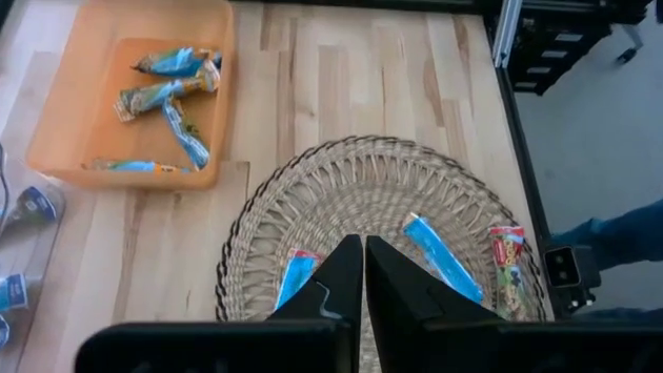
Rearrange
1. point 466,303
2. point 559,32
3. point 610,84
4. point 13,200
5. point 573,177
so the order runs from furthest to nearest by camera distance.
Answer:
1. point 610,84
2. point 573,177
3. point 559,32
4. point 13,200
5. point 466,303

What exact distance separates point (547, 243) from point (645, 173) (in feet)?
4.891

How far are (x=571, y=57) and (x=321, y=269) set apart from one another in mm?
765

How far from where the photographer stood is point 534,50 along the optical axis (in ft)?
2.046

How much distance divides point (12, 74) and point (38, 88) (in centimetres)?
4.3

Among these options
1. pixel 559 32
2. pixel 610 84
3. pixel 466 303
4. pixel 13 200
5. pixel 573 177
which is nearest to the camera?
pixel 466 303

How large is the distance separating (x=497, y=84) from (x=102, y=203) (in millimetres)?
560

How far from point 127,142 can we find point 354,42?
34.6 centimetres

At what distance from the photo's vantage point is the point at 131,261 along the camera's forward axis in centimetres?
37.6

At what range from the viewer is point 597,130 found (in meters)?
1.513

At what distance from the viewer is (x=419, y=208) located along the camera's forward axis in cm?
42.5

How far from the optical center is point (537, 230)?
1.403 ft

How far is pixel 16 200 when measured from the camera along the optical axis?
1.279 feet

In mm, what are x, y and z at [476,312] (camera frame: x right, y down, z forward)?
(26, 23, 60)

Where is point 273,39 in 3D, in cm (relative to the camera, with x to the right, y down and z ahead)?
(-8.7, -21.9, 50.8)

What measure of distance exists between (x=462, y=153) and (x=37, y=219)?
0.520 m

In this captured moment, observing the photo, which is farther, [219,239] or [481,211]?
[481,211]

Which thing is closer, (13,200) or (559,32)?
(13,200)

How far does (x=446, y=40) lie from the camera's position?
53.8 centimetres

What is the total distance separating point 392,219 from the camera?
0.416 m

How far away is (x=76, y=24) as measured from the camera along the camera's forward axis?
0.417m

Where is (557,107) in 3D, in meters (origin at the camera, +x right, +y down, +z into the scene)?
(1.031, -0.361, 1.544)

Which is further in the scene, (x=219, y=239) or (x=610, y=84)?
(x=610, y=84)
